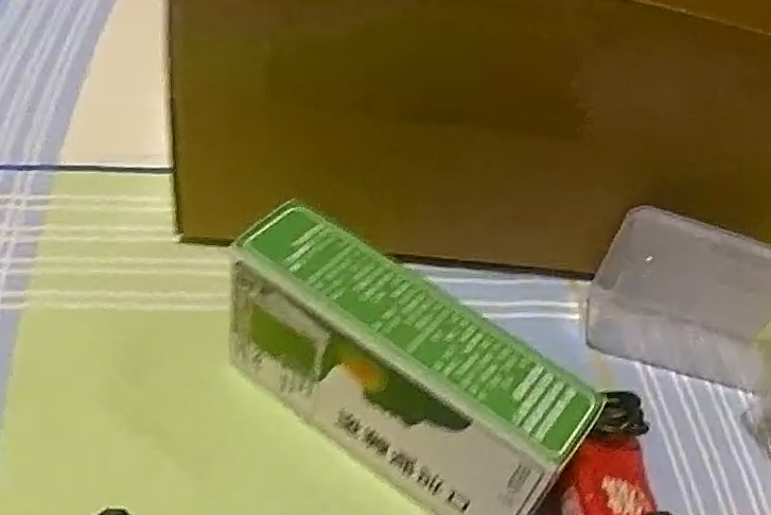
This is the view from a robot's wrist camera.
To keep the part of the cardboard box near 683,39 in the shot while discarding one half, right or left, which half goes? Return JSON.
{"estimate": "left"}

When sorting by increasing size, is it an error if the green-white box near 465,418 comes earlier than the cardboard box near 683,39? Return JSON.
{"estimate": "no"}

Suppose the picture is rotated 270 degrees counterclockwise. Is the cardboard box near 683,39 then in the bottom or top half? Return JSON.
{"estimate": "bottom"}

